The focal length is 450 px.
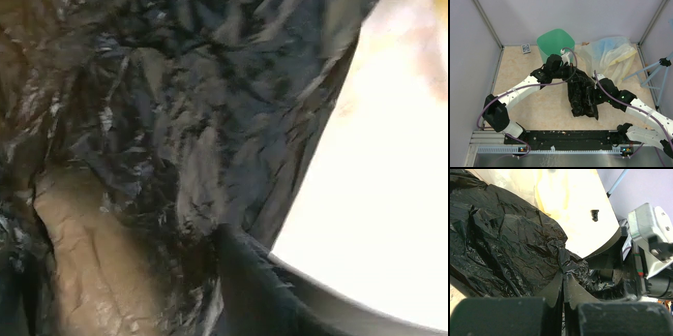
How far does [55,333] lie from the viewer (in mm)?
110

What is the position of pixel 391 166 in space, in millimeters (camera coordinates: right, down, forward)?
(89, -1, 260)

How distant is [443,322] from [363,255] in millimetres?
55

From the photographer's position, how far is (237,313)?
0.108 m

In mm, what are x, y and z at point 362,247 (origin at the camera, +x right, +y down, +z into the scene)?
(77, 45, 269)

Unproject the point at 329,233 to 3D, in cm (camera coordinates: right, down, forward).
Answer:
(5.9, 3.7, 27.0)

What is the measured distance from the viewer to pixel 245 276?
10.4cm

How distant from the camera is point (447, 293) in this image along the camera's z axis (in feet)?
0.878

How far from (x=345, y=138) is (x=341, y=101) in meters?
0.021

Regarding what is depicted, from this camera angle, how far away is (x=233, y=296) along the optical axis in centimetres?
11.3

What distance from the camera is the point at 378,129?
25.8 cm

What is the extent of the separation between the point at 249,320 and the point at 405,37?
202 mm

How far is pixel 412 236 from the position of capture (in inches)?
10.43

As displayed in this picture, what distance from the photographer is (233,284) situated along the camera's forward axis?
11.3 cm

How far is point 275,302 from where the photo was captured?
0.086 m

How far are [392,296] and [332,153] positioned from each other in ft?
0.290

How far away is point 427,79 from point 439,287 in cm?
11.4

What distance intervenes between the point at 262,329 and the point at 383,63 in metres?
0.200
